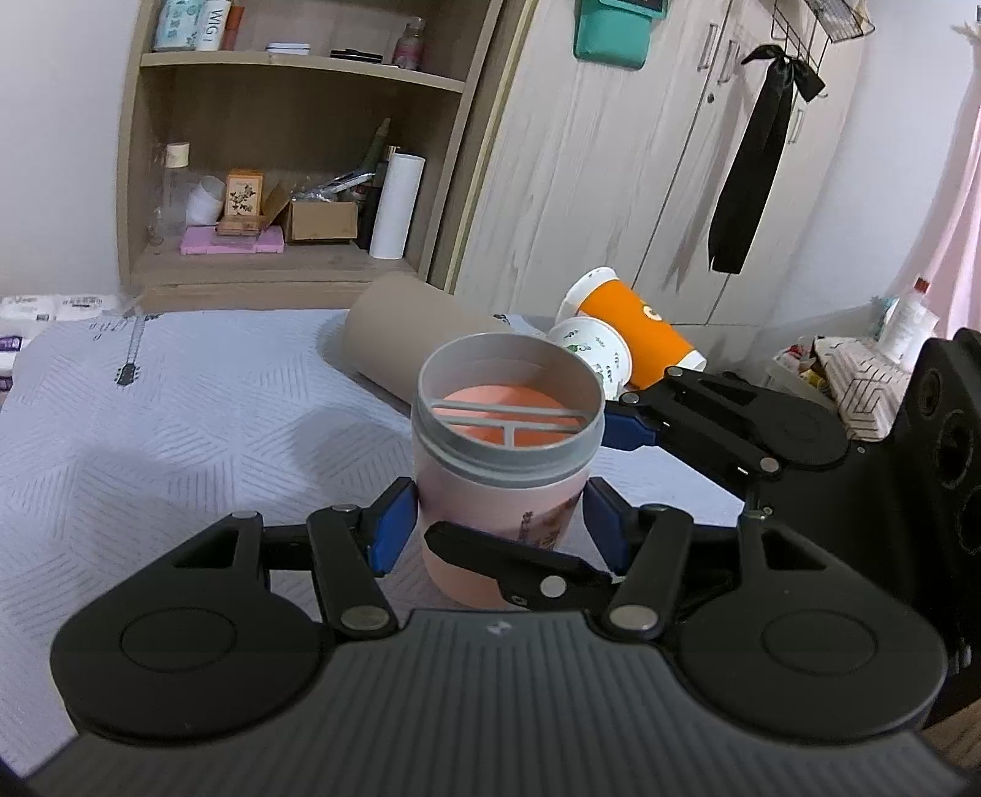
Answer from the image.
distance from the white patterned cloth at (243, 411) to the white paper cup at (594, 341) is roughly 9.6 in
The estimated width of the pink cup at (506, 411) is 2.1 in.
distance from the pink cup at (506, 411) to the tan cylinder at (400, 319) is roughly 5.9 in
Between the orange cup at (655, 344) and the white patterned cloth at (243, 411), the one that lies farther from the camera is the orange cup.
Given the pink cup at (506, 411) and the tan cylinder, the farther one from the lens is the tan cylinder.
